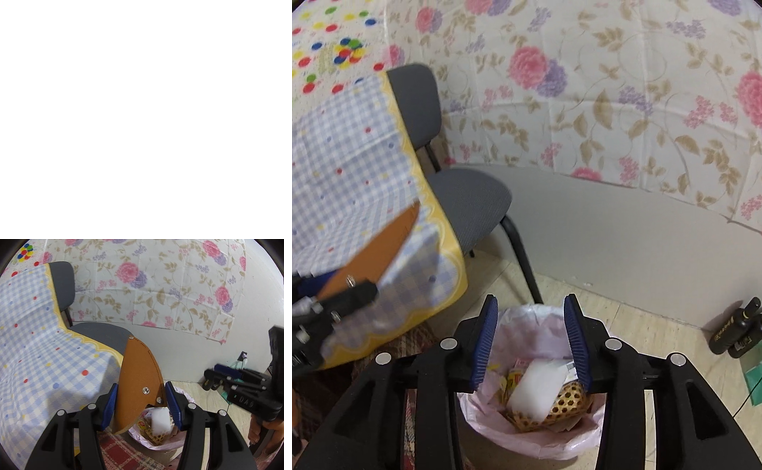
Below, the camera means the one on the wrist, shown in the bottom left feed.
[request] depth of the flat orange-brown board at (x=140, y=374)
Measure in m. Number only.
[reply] 0.126
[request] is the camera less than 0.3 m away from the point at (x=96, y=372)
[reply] yep
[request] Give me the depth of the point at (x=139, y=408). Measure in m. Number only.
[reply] 0.094
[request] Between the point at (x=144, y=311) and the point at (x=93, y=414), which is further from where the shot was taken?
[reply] point at (x=144, y=311)
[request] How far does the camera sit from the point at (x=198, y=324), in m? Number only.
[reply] 0.524
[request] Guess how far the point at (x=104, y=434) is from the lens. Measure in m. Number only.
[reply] 0.192
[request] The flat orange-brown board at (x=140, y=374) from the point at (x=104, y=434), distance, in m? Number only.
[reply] 0.184
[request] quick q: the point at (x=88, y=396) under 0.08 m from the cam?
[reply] nope
